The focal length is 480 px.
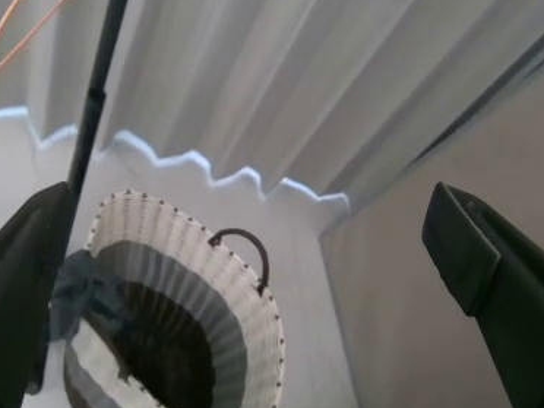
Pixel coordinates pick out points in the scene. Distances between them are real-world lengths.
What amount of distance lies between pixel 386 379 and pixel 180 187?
2.762 ft

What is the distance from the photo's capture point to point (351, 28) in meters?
1.250

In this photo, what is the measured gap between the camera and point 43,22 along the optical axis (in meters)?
1.066

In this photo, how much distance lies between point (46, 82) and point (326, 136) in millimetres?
874

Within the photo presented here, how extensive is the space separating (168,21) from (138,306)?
714mm

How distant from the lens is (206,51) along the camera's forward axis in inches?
49.13

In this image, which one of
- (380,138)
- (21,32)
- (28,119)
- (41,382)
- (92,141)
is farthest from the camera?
(380,138)

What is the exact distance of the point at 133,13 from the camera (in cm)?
112.2

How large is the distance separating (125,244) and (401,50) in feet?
2.995

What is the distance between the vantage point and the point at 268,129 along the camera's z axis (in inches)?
59.67

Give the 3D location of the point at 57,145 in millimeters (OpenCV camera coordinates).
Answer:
(-668, -182, 1400)

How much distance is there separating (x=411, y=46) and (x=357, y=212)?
0.545 m

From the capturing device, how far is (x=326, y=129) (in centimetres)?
155.3

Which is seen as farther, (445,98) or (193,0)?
(445,98)

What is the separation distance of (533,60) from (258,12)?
2.630ft

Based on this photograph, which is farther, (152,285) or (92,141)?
(152,285)

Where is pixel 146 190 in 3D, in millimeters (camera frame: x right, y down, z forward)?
(-402, -41, 1469)

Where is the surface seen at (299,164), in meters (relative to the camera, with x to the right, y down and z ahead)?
(0.087, -0.137, 1.682)

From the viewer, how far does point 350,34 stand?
1.260m

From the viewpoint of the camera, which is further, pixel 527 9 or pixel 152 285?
pixel 527 9

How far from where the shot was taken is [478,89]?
4.946ft

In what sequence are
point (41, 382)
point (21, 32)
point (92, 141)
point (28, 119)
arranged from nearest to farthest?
point (92, 141) < point (41, 382) < point (21, 32) < point (28, 119)

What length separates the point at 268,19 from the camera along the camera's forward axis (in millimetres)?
1215
